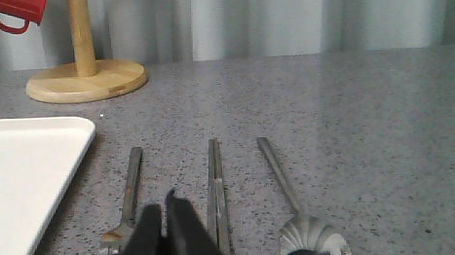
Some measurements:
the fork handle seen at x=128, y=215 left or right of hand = left
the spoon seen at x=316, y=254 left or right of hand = right
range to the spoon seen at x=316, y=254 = 25.0 cm
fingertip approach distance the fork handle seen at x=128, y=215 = 17.1 cm
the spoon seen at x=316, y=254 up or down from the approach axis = down
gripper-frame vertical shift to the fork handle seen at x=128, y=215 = down 10.6 cm
